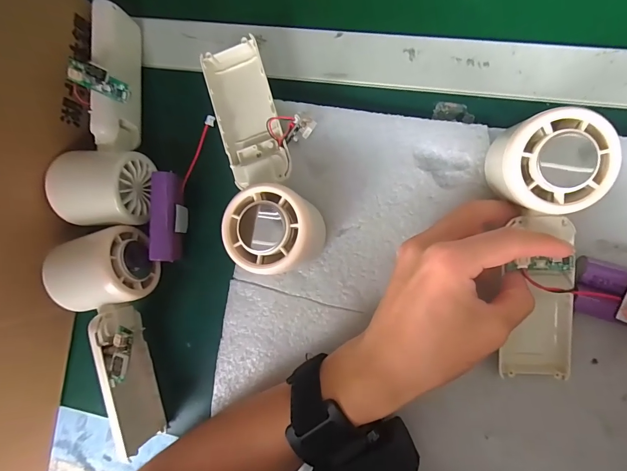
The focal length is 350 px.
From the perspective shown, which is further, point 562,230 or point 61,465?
point 61,465

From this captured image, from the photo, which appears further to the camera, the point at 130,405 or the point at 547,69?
the point at 130,405

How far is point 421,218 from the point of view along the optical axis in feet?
0.819

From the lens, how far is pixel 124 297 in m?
0.268

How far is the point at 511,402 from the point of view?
23.0cm

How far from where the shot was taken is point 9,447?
0.281m

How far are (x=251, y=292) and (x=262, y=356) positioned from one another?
0.049 m

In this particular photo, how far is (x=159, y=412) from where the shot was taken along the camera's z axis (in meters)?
0.298

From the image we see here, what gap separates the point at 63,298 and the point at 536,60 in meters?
0.379

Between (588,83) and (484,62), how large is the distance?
7.3 centimetres

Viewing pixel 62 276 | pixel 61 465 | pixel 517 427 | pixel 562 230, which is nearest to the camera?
pixel 562 230

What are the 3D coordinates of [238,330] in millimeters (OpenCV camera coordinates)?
(-56, 72, 275)

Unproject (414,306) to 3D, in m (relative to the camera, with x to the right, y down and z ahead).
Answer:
(0.055, 0.038, 0.187)

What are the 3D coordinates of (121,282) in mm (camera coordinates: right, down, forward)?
(-135, 33, 261)

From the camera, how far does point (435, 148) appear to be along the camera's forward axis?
247mm

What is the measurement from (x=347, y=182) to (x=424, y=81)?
0.312 ft

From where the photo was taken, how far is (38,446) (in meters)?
0.302

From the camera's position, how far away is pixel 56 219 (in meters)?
0.274

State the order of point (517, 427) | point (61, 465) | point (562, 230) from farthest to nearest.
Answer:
1. point (61, 465)
2. point (517, 427)
3. point (562, 230)

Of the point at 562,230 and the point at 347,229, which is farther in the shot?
the point at 347,229

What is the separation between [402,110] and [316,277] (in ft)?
0.459

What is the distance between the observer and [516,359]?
222mm

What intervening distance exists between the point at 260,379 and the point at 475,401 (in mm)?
156
